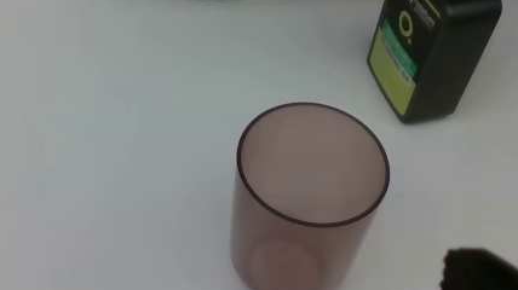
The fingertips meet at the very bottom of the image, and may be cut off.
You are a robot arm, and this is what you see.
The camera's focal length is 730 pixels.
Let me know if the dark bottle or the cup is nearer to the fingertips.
The cup — that one's closer.
